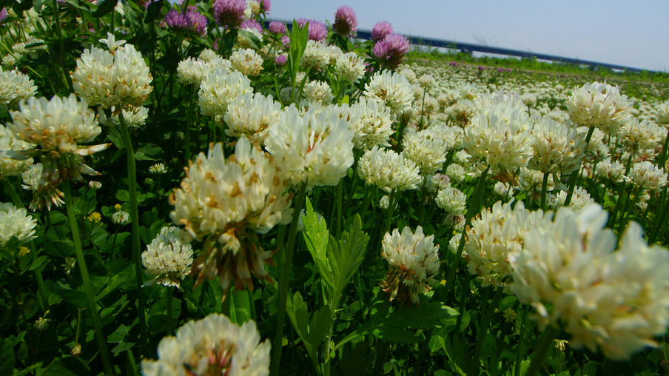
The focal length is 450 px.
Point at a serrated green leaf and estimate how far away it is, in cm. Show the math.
Pixel: (346, 254)
Opposite edges: (334, 307), (359, 215)
Size in the image = √((359 − 334)² + (307 − 215)²) = 95 px
True size ≈ 2.6 cm
Depth = focal length × true size / size in the image = 450 × 2.6 / 95 = 12.3 cm
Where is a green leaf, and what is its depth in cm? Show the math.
Pixel: (317, 241)
Opposite edges: (307, 198), (328, 285)
Size in the image = √((328 − 307)² + (285 − 198)²) = 89 px
True size ≈ 2.6 cm
Depth = focal length × true size / size in the image = 450 × 2.6 / 89 = 13.1 cm
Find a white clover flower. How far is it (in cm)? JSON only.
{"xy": [596, 282], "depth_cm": 7.3}
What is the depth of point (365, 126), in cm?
16.7
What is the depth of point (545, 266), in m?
0.07
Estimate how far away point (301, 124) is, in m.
0.10
